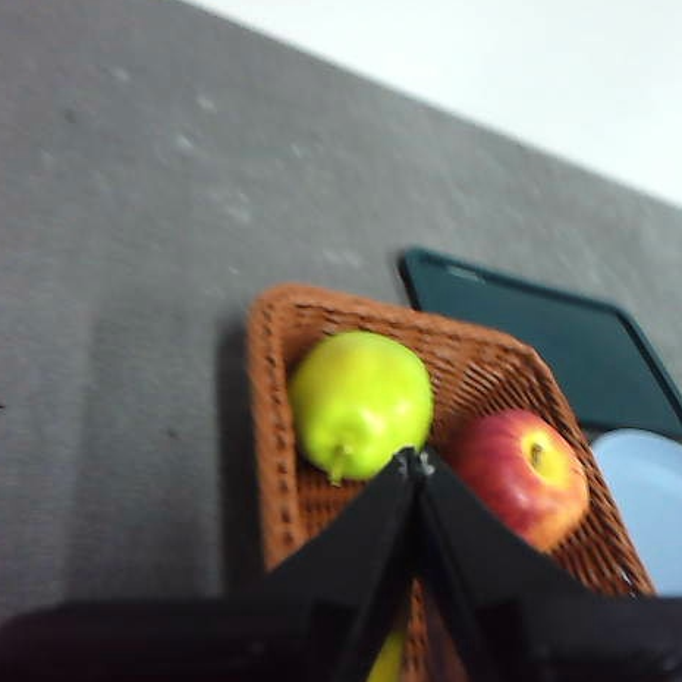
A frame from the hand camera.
Q: Is the basket located at 276,424 found on the right side of the jaws from the camera's view? Return a boolean.
A: false
Q: How far is the basket located at 276,424 in front of your fingers, counting only the gripper's forward direction?
A: 134 mm from the fingertips.
Q: Which gripper-frame move puts the fingers right at the lemon located at 387,659?
A: Looks like 4 mm left, 6 mm down and 41 mm back.
Q: Should you shift left or right to be lined up with the pear located at 363,401?
A: Left.
Q: Going 400 mm along the direction the fingers point: short of the pear located at 363,401 still? Return a boolean.
A: false
